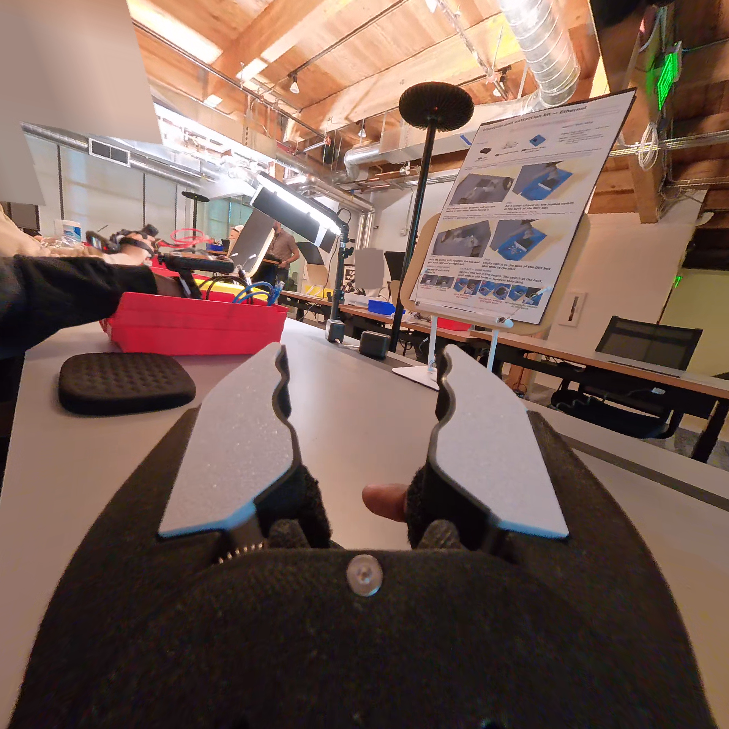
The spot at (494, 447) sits 78 millimetres from the camera.
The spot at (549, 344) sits 1909 millimetres from the camera.
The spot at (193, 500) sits 65 millimetres from the camera.
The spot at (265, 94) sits 4457 millimetres from the camera.
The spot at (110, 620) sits 48 millimetres from the camera.
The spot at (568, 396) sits 1854 millimetres from the camera.
